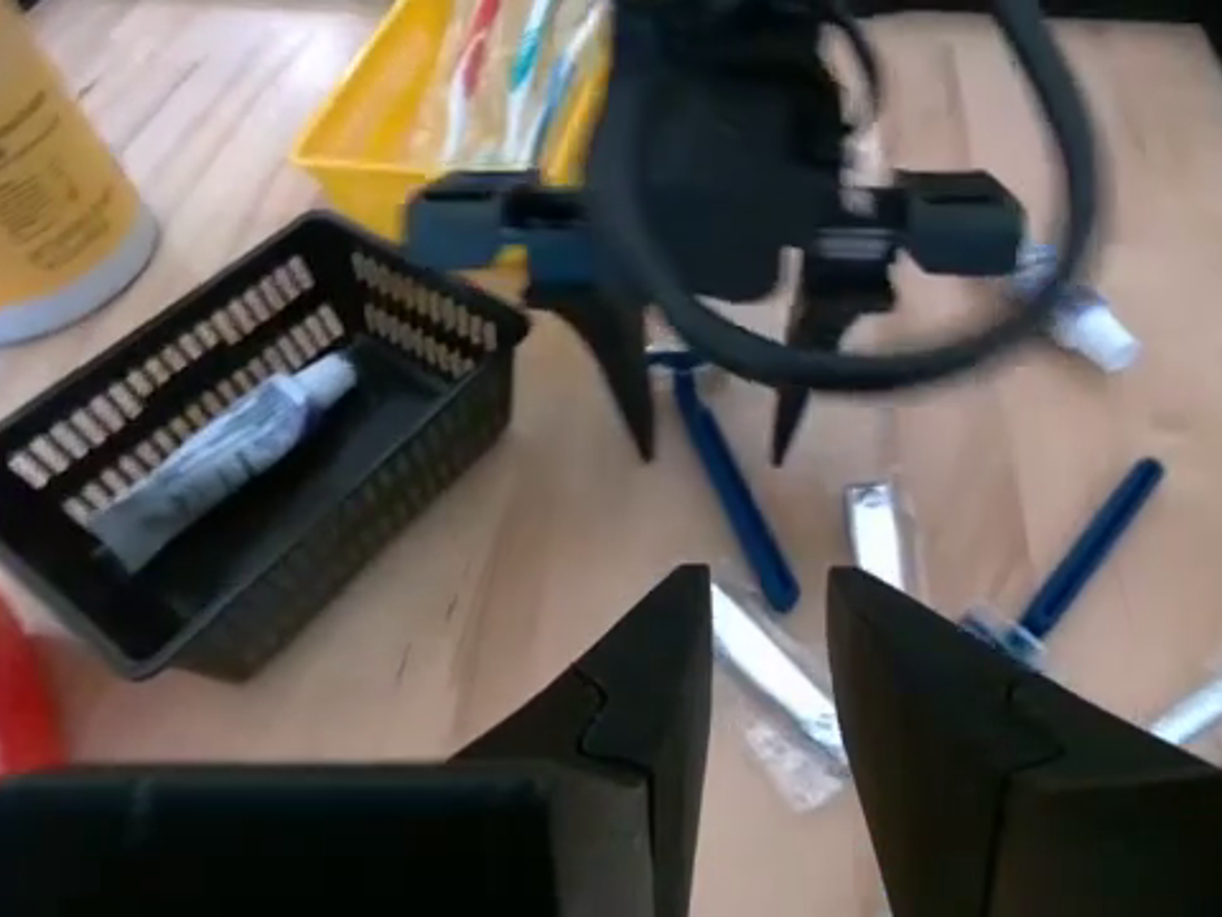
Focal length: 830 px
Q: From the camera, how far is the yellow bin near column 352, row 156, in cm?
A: 36cm
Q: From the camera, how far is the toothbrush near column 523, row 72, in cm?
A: 38cm
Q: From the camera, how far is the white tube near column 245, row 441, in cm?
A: 28cm
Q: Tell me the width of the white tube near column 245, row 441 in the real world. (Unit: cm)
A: 2cm
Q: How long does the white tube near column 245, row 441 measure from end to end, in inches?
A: 4in
